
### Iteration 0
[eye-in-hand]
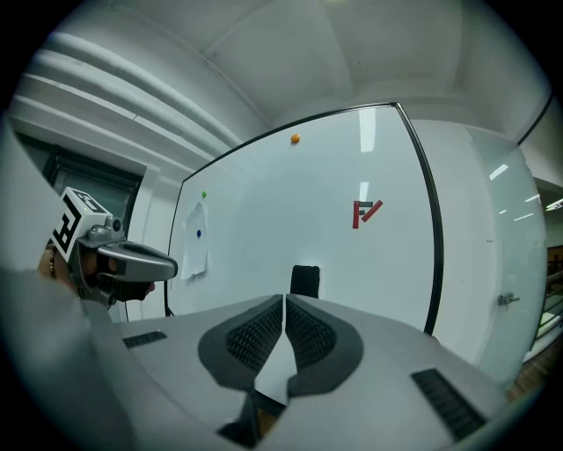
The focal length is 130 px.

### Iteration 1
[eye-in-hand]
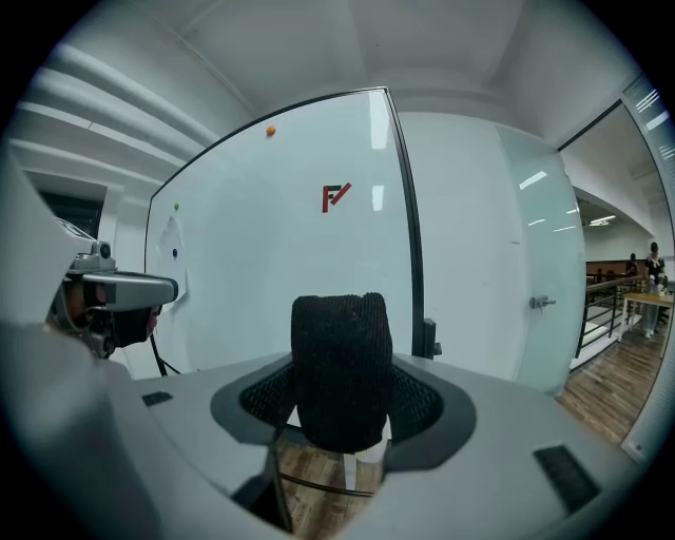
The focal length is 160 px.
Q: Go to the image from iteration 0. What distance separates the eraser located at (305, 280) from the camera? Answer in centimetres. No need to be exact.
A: 27
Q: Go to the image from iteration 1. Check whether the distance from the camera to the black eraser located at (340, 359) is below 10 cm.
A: yep
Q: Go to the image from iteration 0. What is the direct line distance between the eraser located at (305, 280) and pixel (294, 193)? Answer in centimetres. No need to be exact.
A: 21
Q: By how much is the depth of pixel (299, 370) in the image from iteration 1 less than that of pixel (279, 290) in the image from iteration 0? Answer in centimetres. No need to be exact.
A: 21
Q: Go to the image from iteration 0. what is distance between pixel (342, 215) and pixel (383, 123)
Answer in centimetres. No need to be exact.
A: 27
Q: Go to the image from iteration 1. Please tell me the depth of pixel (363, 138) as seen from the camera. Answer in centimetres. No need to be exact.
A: 28
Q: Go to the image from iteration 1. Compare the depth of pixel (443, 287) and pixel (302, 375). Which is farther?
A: pixel (443, 287)
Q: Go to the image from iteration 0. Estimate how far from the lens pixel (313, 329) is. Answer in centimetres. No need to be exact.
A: 6
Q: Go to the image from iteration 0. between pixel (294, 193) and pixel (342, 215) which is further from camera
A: pixel (294, 193)
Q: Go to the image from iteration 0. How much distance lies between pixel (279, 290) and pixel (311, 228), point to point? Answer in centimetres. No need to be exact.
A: 16
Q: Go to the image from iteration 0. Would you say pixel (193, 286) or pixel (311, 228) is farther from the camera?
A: pixel (193, 286)
